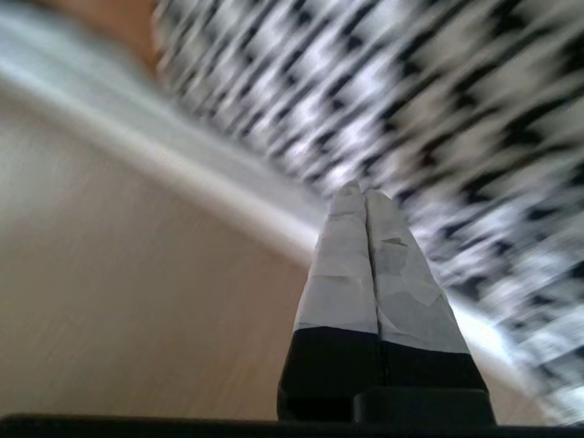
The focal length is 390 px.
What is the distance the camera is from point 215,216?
38.2 cm

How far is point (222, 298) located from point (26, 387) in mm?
313

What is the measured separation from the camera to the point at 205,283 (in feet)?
1.29

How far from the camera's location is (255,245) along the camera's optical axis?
1.217 feet

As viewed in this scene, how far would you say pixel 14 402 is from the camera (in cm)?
51.8

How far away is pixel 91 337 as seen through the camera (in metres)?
0.46

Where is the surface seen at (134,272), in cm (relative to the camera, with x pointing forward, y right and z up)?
(42.6, -16.5, -5.6)

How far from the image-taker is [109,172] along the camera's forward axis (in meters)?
0.42

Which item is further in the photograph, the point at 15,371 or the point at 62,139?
the point at 15,371

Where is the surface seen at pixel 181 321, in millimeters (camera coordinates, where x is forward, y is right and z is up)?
(410, -112, -105)

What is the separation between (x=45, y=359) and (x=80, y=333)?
7.1 cm

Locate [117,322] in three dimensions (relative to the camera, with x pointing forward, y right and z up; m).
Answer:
(0.442, -0.188, -0.113)

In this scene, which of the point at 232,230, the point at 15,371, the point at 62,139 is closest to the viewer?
the point at 232,230

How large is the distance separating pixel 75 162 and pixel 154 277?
6.04 inches

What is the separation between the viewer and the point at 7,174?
48.0 cm

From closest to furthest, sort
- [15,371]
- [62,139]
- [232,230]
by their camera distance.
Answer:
[232,230] < [62,139] < [15,371]

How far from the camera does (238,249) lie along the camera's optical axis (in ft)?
1.24

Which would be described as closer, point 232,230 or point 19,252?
point 232,230

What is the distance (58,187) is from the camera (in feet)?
1.49

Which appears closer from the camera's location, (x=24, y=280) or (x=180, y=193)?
(x=180, y=193)

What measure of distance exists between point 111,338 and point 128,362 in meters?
0.03

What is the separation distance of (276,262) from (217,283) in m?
0.07

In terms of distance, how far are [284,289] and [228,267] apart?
60 mm
